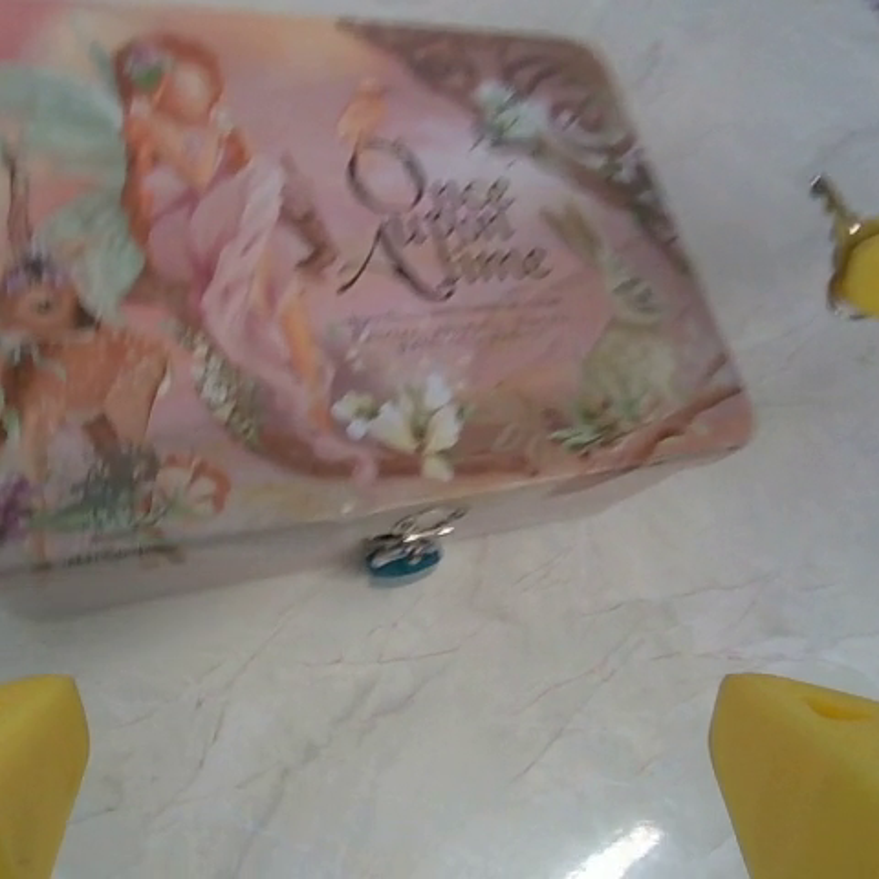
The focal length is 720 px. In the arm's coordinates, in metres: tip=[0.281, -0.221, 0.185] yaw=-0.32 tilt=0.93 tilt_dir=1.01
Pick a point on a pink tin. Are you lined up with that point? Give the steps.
Pink tin: pixel (293, 312)
Going straight down, the gripper lands at: (244, 751)
Gap right in the image ≈ -0.006 m (as if seen from straight overhead; perspective puts the point's pixel right of the landing spot)
Gap up in the image ≈ 0.113 m
Image right, in the arm's axes = (cos(yaw), sin(yaw)) = (cos(-0.32), sin(-0.32)) = (0.949, -0.315)
Image up, in the arm's axes = (-sin(yaw), cos(yaw)) = (0.315, 0.949)
Move = gap right × image right + gap up × image up = -0.006 × (0.949, -0.315) + 0.113 × (0.315, 0.949) = (0.030, 0.109) m
Target = tip + move = (0.281, -0.221) + (0.030, 0.109) = (0.311, -0.112) m
Distance to move = √(0.030² + 0.109²) = 0.113 m
Lined up (within 0.02 m)? 0.113 ≥ 0.02, so no
